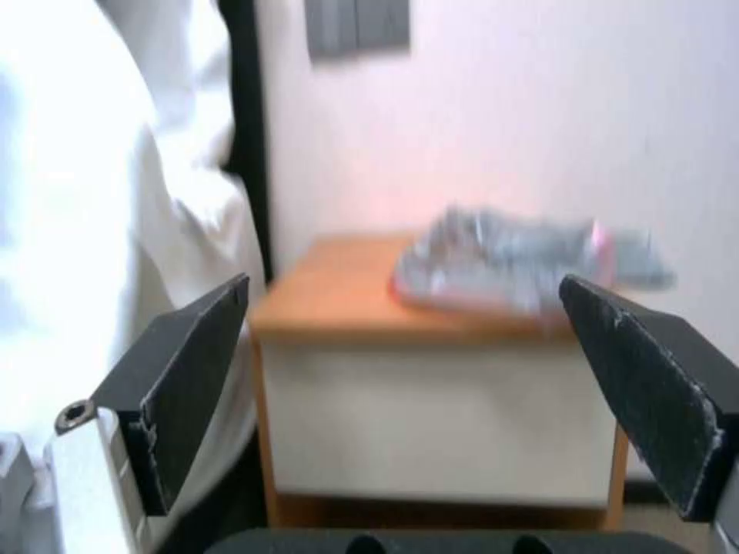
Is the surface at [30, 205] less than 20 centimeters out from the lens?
Yes
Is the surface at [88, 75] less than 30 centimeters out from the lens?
Yes
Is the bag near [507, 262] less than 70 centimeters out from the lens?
Yes
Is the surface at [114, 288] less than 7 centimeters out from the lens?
No
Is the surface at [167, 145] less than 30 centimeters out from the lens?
No
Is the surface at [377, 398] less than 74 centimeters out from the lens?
Yes
